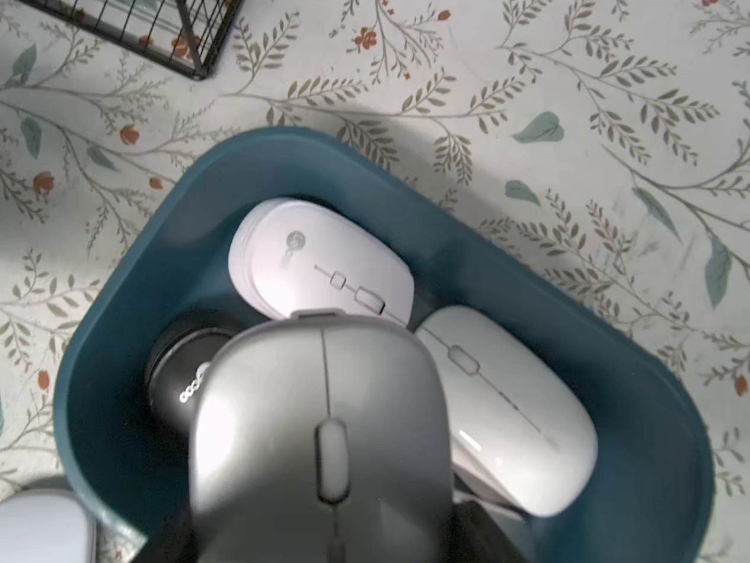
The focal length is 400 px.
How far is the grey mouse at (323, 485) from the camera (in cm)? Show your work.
Actual span: about 5.9 cm
Edge pixels: (190, 485), (452, 485)
Span in pixels = 452 - 190 = 262 px
Depth = focal length * actual span / span in pixels = 400 * 5.9 / 262 = 9.0 cm
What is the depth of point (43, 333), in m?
0.219
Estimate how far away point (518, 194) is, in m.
0.237
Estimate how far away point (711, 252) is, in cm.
23.8
